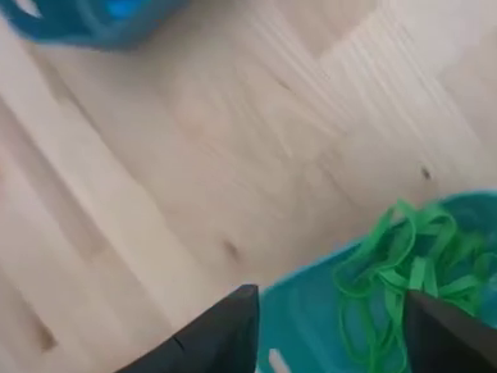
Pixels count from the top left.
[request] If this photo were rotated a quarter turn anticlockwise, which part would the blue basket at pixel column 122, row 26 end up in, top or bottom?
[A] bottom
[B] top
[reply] [A] bottom
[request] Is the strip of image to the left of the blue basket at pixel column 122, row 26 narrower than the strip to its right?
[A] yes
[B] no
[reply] [A] yes
